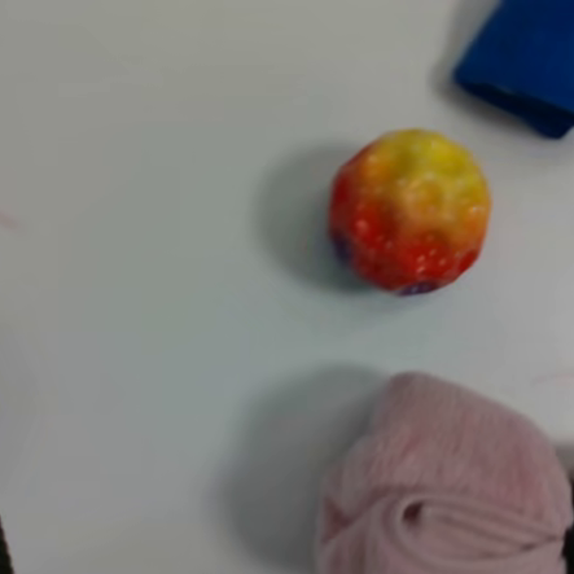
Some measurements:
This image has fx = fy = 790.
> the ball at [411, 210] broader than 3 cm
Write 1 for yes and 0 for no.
1
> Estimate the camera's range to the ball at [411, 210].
Around 0.318 m.
